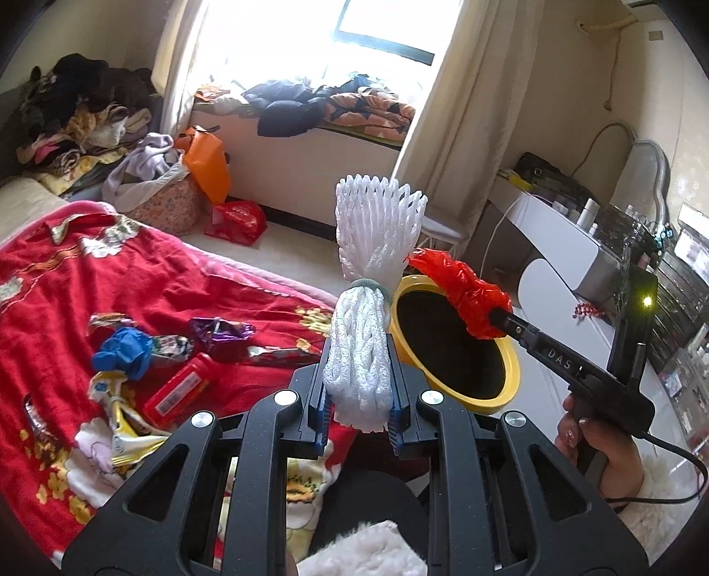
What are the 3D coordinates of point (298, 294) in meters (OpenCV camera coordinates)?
(-0.089, 0.020, 0.428)

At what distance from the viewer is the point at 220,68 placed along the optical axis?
1.404m

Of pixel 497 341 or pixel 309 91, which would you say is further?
pixel 309 91

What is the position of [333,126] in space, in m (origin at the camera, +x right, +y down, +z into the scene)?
(-0.114, -0.832, 1.289)

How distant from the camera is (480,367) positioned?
0.467 meters

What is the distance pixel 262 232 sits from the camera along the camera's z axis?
5.028ft

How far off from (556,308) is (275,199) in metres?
1.547

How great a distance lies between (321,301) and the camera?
1.447ft

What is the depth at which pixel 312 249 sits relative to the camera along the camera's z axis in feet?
5.066

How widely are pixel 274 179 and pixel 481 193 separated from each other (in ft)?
3.854

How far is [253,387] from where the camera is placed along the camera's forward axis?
255mm

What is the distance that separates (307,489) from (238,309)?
0.848 feet

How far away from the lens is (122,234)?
0.383m

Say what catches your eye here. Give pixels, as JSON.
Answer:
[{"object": "fluffy white cuff", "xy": [656, 492]}]

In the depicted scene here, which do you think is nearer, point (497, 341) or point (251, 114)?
point (497, 341)

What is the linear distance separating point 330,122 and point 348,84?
0.281 metres

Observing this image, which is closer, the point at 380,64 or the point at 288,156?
the point at 288,156

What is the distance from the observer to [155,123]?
1.158 metres
